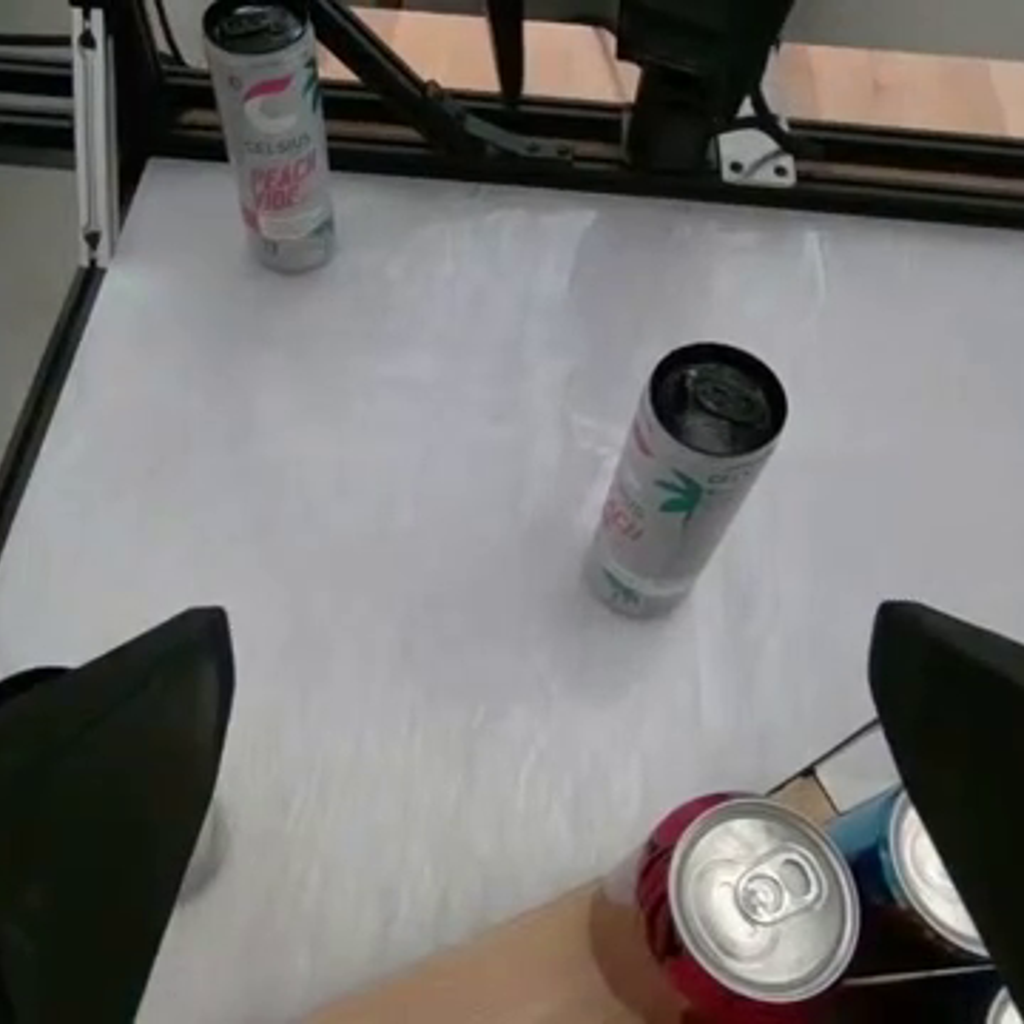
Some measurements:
Question: What does the white canned beverage near [709, 422] measure across? (in millimeters) A rough figure will do.
Answer: 51 millimetres.

Question: Can you measure the blue can near [917, 934] to the red can near [729, 897]? (in millimeters) A rough figure will do.
Answer: 51 millimetres.

Question: Please report the distance between the lens and the blue can near [917, 934]. (in millimeters) A rough figure will do.
Answer: 255 millimetres.

Question: Which is nearer to the camera, would you say: the red can near [729, 897] or the white canned beverage near [709, 422]?
Answer: The red can.

